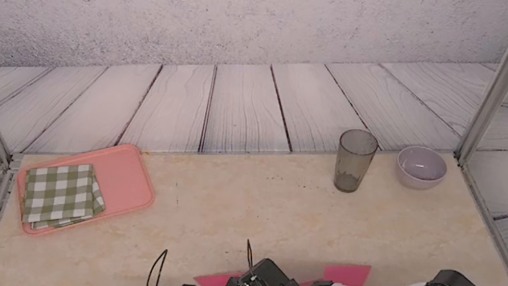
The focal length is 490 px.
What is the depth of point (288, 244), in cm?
107.1
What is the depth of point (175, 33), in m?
1.03
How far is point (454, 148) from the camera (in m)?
1.26
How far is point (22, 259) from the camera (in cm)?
105.3
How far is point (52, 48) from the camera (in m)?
1.05
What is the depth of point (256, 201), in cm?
115.0
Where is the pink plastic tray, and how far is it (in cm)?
(124, 172), 120.6 cm
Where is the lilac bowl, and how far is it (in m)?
(418, 166), 1.165 m
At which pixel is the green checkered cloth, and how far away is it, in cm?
(53, 197), 113.9 cm
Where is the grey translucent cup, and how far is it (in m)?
(356, 152), 1.070 m
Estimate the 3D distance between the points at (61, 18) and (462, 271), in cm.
98.2
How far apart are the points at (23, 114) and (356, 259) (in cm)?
84.9
